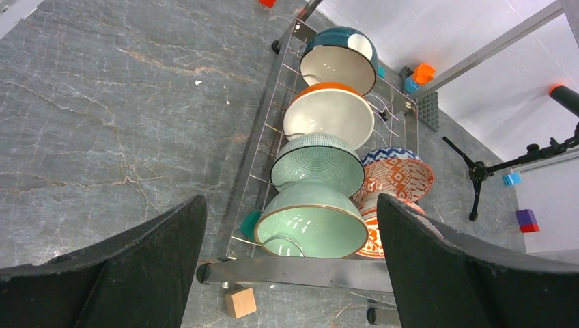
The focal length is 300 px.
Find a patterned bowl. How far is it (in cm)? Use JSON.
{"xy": [316, 156], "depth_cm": 32.8}
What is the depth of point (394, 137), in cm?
61.6
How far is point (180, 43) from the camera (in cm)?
41.2
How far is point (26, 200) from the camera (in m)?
0.27
